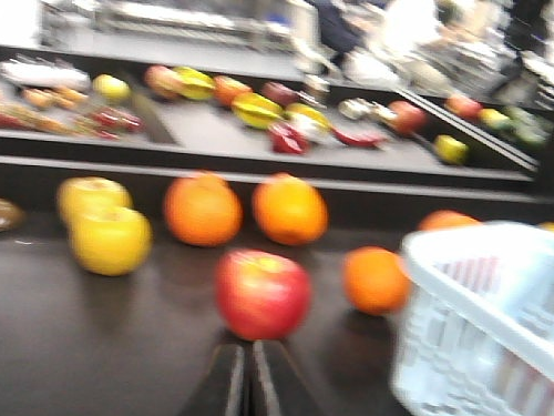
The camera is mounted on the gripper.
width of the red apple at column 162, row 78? Something like 7.3 centimetres.
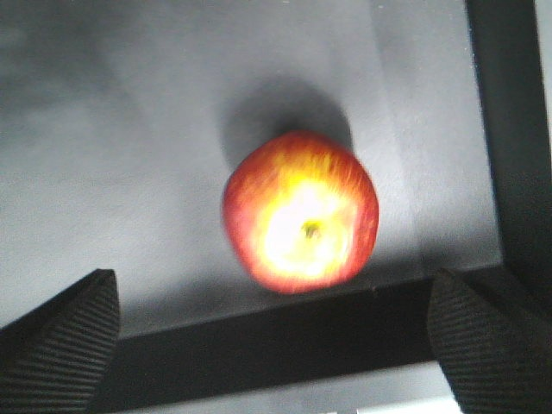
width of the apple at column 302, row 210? Something like 6.5 centimetres.
